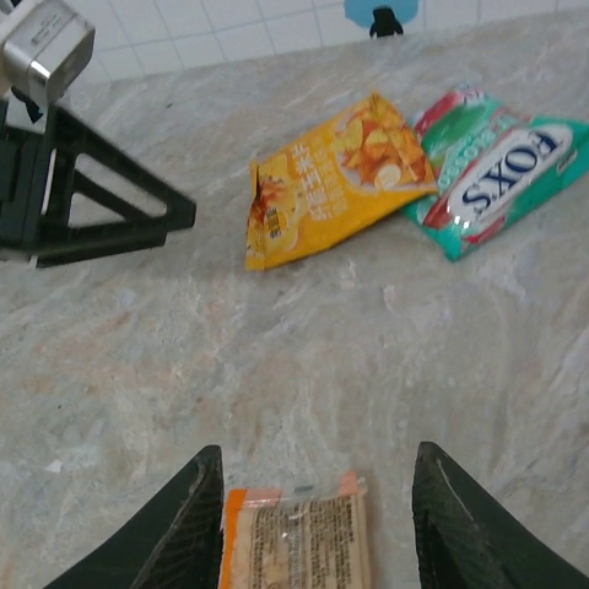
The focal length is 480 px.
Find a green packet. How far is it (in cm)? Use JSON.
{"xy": [500, 160], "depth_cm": 31.6}
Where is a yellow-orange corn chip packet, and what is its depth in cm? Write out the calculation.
Location: (356, 168)
Edges: (247, 226), (414, 136)
Apparent span = √((414 − 247)² + (226 − 136)²) = 190 px
Physical span ≈ 14.3 cm
Distance from the camera = focal length × physical span / apparent span = 480 × 14.3 / 190 = 36.1 cm
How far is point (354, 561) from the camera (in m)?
0.213
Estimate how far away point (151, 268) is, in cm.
41.3
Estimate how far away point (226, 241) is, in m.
0.407
